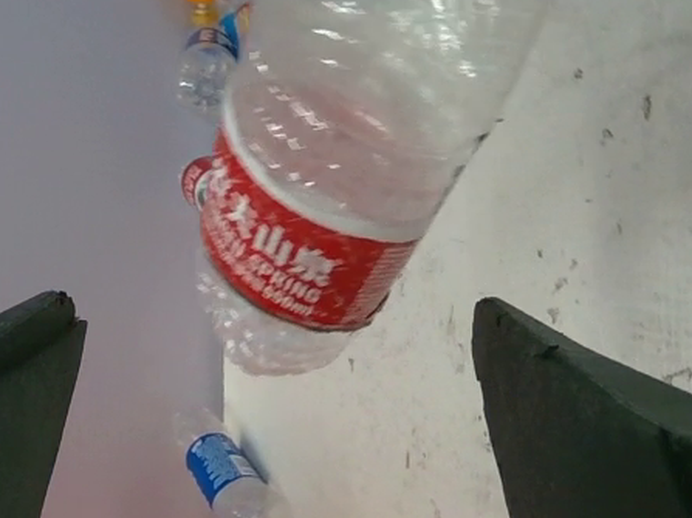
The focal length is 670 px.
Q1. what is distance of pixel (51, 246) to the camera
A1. 68.8 centimetres

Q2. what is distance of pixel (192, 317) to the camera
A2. 76.8 centimetres

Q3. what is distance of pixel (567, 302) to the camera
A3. 35.1 centimetres

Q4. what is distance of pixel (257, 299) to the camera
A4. 20.5 centimetres

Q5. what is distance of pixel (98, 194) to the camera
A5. 71.4 centimetres

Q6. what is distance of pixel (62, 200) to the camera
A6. 69.5 centimetres

